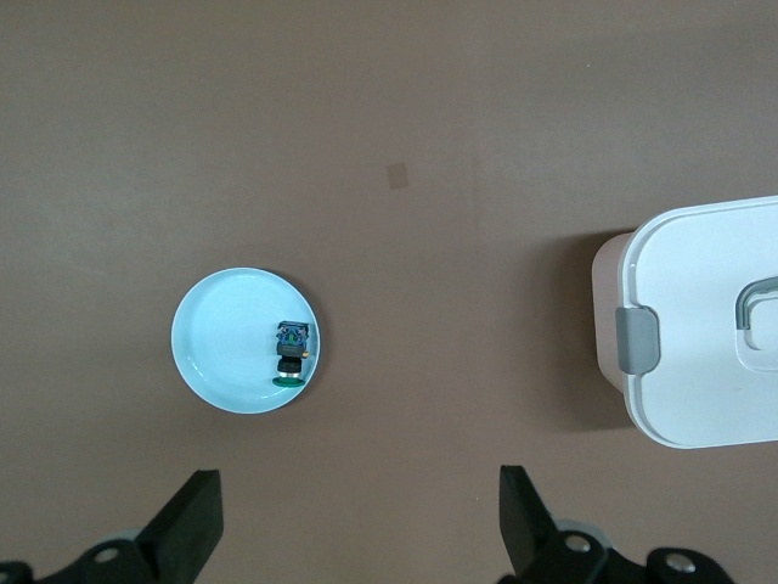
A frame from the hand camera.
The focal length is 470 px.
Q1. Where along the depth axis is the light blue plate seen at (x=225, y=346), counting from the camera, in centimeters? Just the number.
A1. 59.9

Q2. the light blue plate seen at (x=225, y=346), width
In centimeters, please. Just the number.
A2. 18.6

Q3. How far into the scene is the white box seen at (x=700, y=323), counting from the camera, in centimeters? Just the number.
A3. 44.2

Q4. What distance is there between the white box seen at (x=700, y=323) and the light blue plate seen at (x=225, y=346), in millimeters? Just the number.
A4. 530

